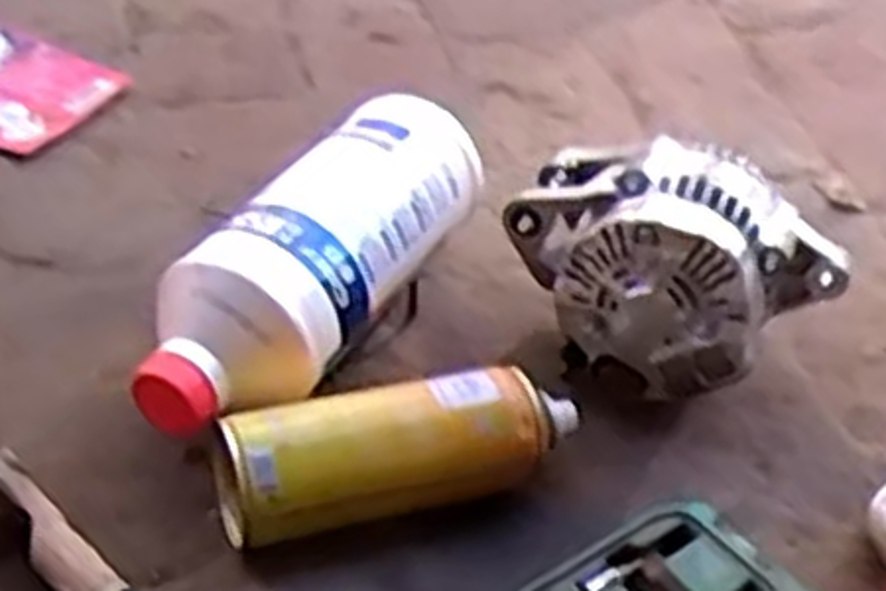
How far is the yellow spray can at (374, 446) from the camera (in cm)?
68.6
